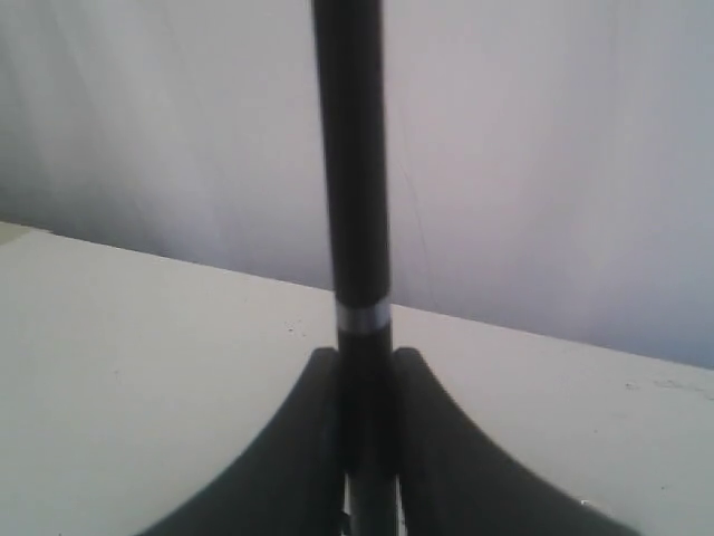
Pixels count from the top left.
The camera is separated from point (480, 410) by 45 centimeters.
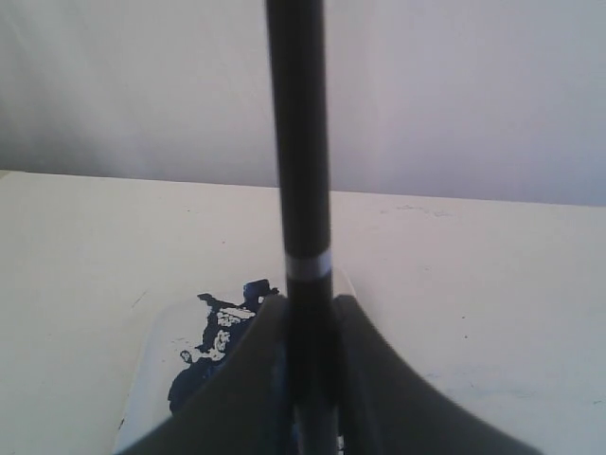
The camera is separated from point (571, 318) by 42 centimeters.
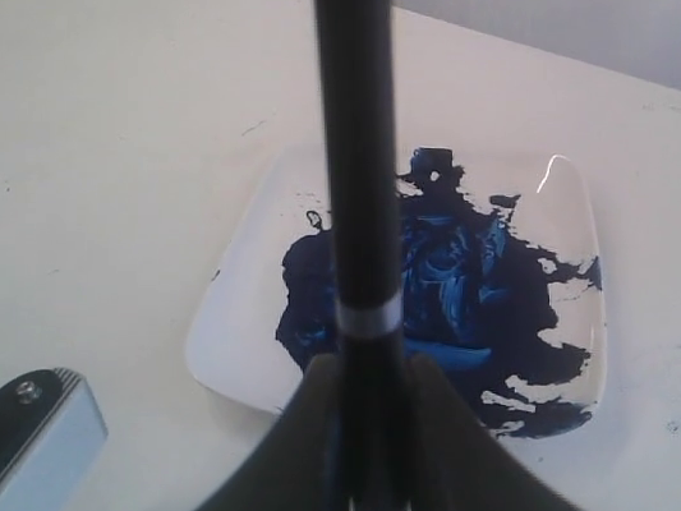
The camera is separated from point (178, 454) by 35 centimeters.
